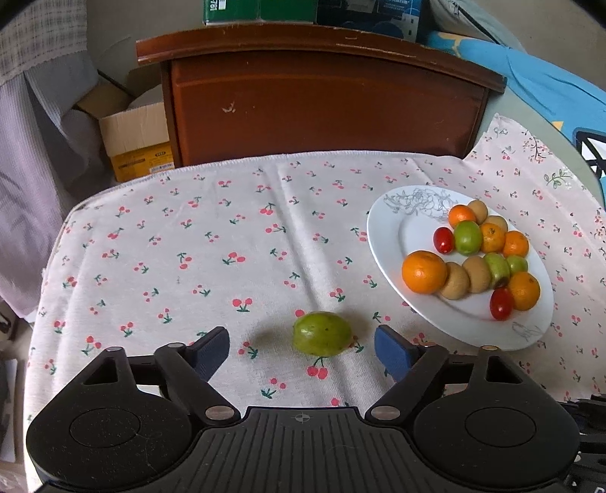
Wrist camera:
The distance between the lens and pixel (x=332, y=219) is 259 mm.
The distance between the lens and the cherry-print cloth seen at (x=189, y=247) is 224 mm.
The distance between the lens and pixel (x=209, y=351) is 112 mm.
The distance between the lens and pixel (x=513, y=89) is 276 mm.
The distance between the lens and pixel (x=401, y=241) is 236 mm.
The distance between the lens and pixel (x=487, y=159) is 352 mm.
